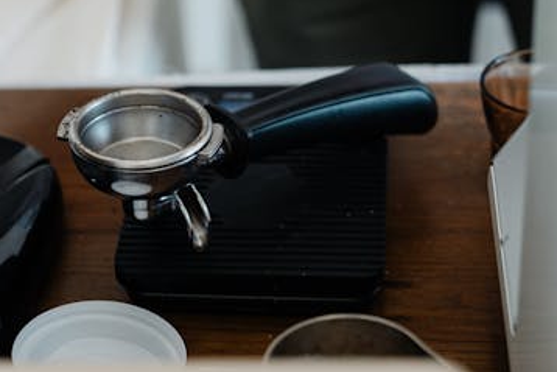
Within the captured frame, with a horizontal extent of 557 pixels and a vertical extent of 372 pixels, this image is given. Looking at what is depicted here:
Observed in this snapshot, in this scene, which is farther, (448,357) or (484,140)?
(484,140)

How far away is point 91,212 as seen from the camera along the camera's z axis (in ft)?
2.25

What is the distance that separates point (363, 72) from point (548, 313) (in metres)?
0.26

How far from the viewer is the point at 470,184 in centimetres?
71

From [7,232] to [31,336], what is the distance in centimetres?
6

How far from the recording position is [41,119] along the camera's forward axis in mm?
793

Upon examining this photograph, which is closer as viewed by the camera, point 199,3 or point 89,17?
point 89,17

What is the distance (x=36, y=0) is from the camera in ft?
4.57

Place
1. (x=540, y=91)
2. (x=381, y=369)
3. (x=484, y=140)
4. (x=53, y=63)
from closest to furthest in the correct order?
1. (x=381, y=369)
2. (x=540, y=91)
3. (x=484, y=140)
4. (x=53, y=63)

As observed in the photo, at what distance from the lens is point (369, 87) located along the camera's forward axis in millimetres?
668

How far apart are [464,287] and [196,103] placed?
166mm

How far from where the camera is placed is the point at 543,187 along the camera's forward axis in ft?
1.59

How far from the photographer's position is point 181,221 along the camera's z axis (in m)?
0.62

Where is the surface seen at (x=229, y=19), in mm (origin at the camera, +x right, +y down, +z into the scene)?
(-86, -292, 2102)

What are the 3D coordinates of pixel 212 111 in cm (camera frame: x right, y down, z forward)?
(-4, -4, 65)

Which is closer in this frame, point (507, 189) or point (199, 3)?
point (507, 189)

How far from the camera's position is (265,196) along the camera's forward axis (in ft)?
2.11

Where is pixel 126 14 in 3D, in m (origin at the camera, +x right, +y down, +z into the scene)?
(-0.19, -0.21, 1.48)

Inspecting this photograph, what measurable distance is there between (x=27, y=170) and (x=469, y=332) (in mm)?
245

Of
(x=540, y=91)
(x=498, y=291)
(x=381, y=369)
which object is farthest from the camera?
(x=498, y=291)

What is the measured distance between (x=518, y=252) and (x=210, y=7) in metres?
1.52

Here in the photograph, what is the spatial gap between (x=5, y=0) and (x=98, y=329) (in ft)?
2.91

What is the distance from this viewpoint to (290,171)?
66 cm
